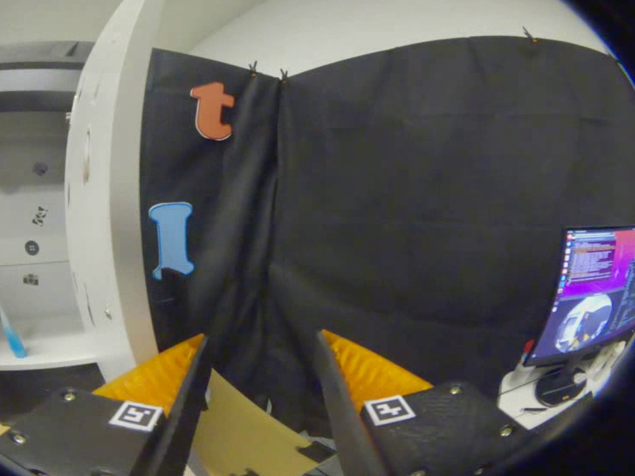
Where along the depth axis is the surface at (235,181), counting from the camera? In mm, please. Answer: ~990 millimetres.
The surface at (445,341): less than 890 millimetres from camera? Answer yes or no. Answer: Yes.
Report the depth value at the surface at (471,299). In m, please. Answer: ~0.663 metres.
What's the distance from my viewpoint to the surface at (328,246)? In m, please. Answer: ~0.956 metres.
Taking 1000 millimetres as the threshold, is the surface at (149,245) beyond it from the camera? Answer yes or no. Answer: No.
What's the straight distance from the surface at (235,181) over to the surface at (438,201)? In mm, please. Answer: ~705 millimetres.
